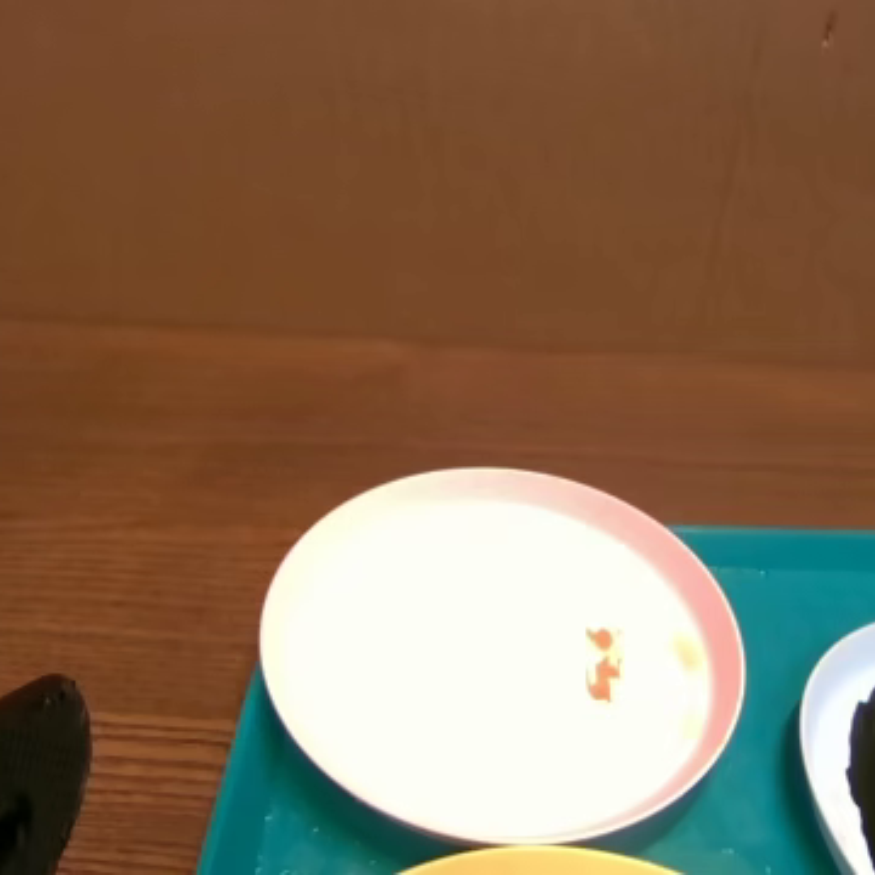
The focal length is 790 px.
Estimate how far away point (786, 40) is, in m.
0.518
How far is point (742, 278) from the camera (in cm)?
59.5
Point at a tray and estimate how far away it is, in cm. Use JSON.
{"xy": [834, 596], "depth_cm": 37.8}
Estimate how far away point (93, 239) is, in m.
0.588
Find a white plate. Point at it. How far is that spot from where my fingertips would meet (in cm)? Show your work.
Where the fingertips would meet: pixel (465, 719), depth: about 9.5 cm
White plate: pixel (501, 645), depth: about 32.7 cm
Forward = object depth - fingertip depth = 32.7 - 9.5 = 23.2 cm
Right of the fingertips: about 1.3 cm
Down from the fingertips: about 5.1 cm
Distance = sqrt(forward^2 + right^2 + down^2) = sqrt(23.2^2 + 1.3^2 + 5.1^2) = 23.8 cm
